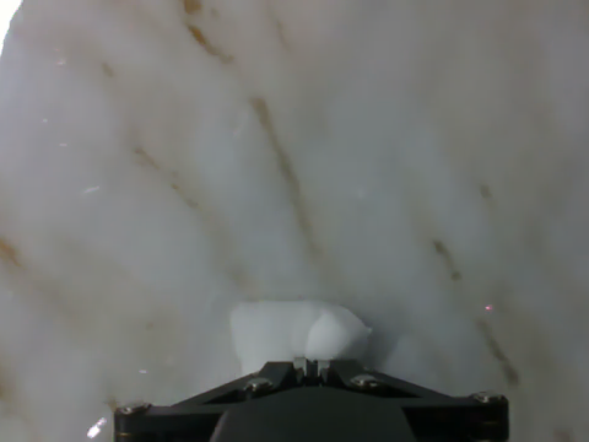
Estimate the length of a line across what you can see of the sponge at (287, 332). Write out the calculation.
Actual span: about 6.6 cm
Edge pixels: (231, 340), (363, 322)
Span in pixels = sqrt((363 - 231)^2 + (340 - 322)^2) = 133 px
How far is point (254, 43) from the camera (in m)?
0.27
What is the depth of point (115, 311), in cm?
27.8
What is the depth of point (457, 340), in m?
0.27
